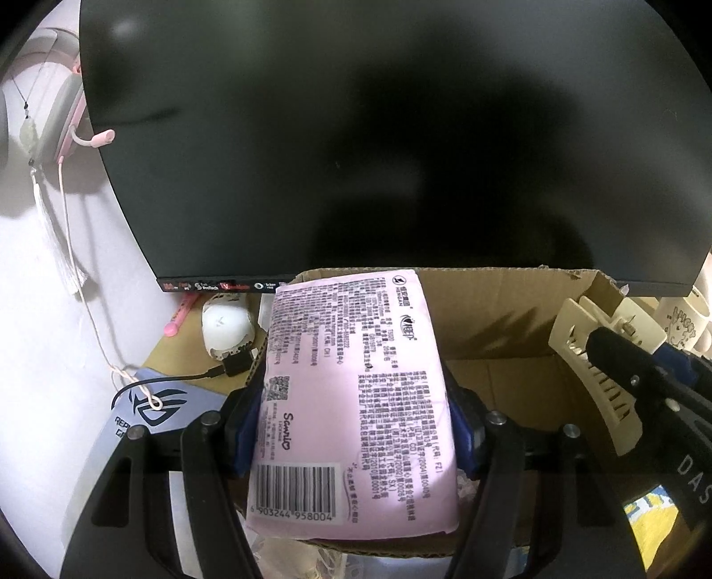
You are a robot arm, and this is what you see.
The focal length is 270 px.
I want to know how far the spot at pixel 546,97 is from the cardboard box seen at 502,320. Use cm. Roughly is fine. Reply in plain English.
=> ~16 centimeters
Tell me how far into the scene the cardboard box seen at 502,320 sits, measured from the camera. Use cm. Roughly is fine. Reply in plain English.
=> Looks like 19 centimeters.
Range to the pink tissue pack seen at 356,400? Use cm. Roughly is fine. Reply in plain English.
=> 8 centimeters, roughly.
